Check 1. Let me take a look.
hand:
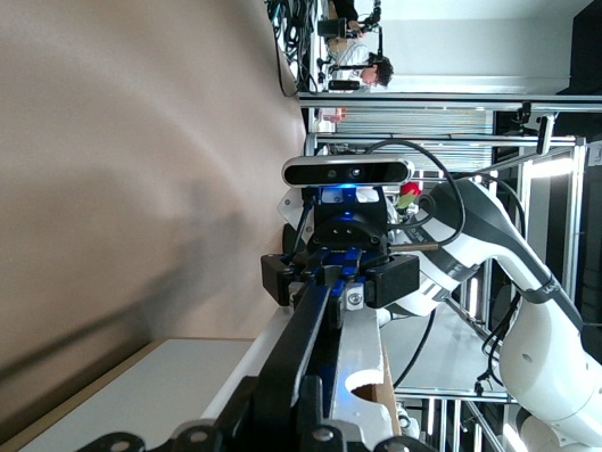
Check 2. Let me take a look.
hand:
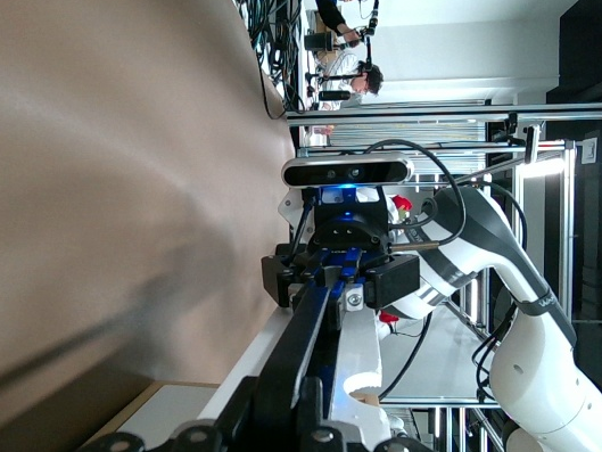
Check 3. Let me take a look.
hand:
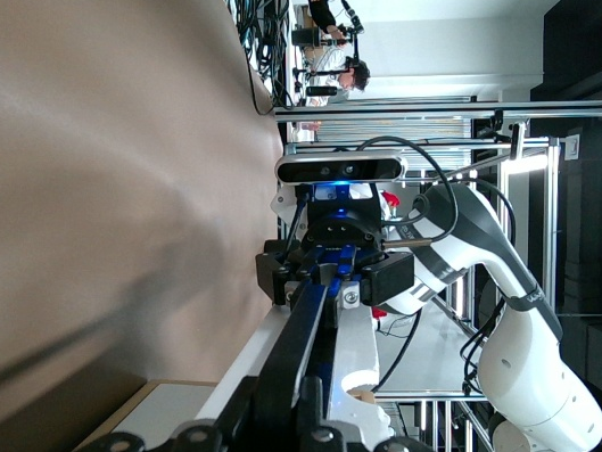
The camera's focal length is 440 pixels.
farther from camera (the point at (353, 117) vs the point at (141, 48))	The point at (353, 117)
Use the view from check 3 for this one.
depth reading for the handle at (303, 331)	17.1 centimeters
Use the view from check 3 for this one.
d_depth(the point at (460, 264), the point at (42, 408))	23.2 centimeters
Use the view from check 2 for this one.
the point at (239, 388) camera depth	14.7 centimeters
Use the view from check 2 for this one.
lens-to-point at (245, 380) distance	15.3 centimeters
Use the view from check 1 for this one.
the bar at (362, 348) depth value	21.9 centimeters
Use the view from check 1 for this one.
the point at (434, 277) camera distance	53.0 centimeters
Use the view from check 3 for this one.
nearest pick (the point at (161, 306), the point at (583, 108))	The point at (161, 306)
